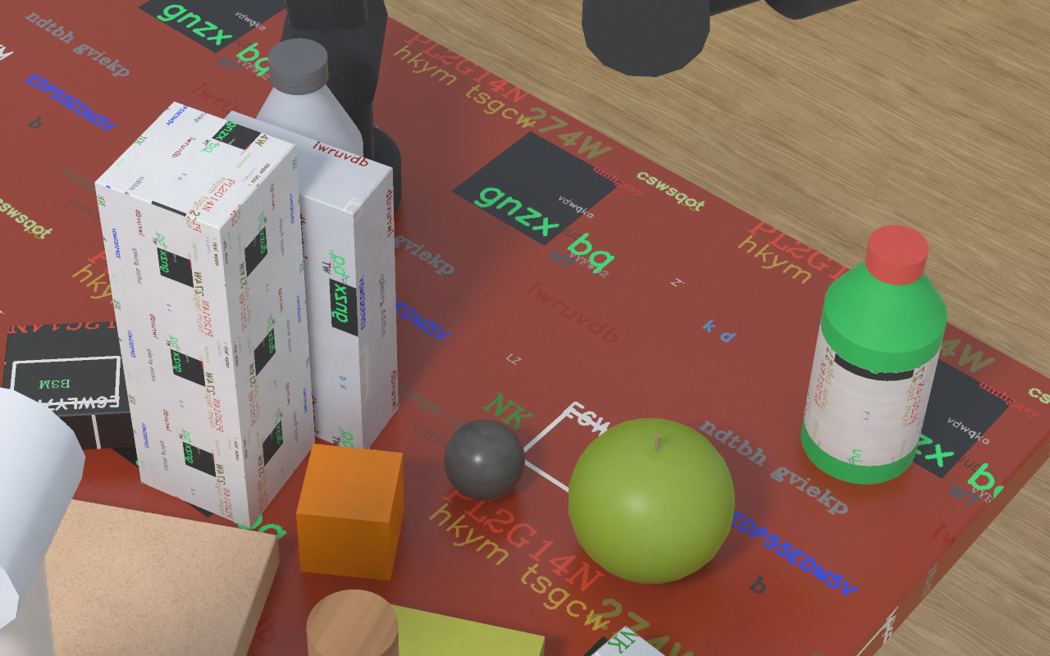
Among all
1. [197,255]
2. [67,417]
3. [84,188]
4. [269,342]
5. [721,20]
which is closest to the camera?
[197,255]

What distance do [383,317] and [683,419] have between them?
0.183 meters

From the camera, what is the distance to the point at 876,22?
9.560ft

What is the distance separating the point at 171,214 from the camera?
970mm

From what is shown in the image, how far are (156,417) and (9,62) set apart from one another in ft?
1.288

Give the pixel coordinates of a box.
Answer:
[211,309]

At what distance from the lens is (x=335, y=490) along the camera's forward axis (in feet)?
3.517

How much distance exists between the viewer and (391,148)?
50.19 inches

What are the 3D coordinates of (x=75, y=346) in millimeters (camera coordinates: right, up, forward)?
(-245, -10, 1162)

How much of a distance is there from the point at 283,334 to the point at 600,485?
175 mm

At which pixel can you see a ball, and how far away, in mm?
(484, 459), 1101 mm

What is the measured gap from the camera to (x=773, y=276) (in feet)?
4.123

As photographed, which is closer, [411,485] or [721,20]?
[411,485]

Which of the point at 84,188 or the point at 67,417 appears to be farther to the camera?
the point at 84,188

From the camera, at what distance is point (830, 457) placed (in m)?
1.141

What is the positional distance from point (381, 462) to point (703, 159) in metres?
1.669

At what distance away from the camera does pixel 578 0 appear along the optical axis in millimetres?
2931

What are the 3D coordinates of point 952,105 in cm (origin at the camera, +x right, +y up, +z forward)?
(55.9, 29.1, 279.3)

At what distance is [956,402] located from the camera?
3.903 feet
